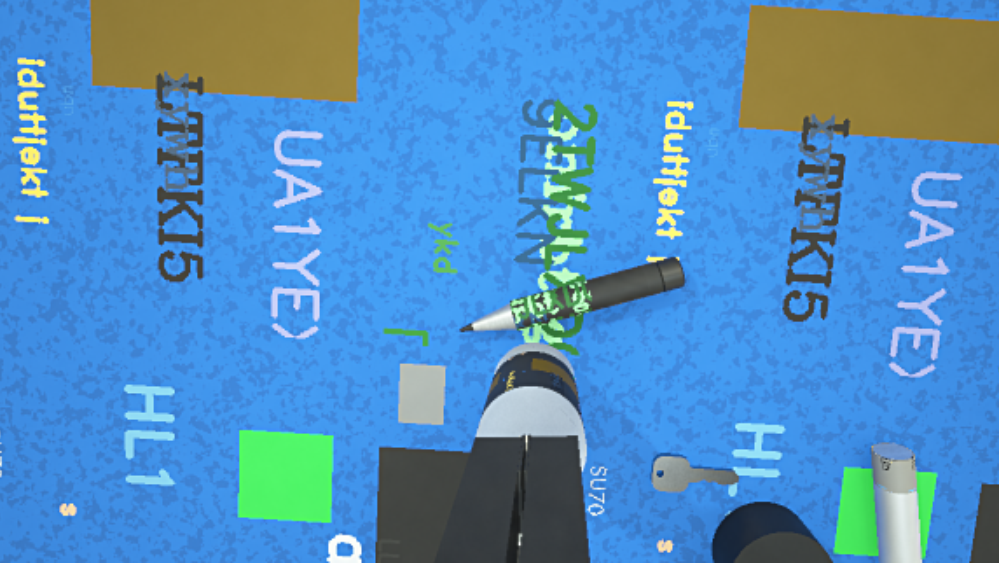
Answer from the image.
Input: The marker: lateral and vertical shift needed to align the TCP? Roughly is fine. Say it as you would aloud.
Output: two centimetres to the right, three centimetres up
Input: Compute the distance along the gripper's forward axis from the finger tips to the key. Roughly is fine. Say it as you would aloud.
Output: eleven centimetres
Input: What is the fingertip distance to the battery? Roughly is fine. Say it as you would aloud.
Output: twenty-one centimetres
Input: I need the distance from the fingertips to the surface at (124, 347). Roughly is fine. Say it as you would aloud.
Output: twenty-four centimetres
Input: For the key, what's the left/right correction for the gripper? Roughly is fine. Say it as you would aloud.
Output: eight centimetres to the right
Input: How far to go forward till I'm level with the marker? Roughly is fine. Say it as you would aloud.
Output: ten centimetres
